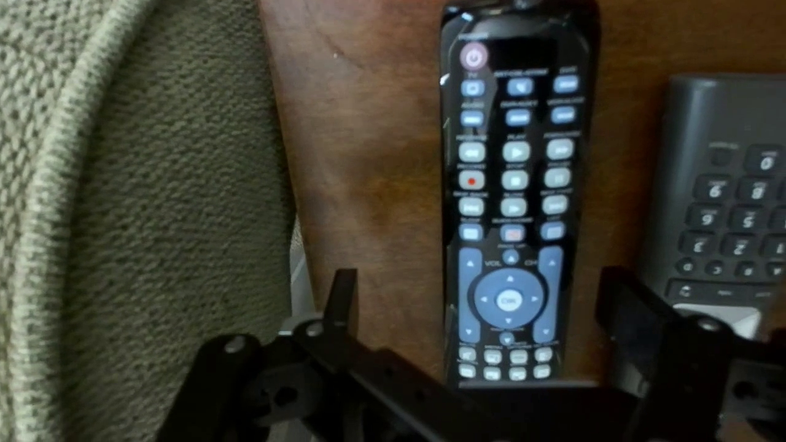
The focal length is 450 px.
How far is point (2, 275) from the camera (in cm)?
9.6
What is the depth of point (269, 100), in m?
0.184
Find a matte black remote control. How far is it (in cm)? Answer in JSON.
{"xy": [519, 45], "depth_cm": 13.6}
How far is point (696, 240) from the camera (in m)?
0.154
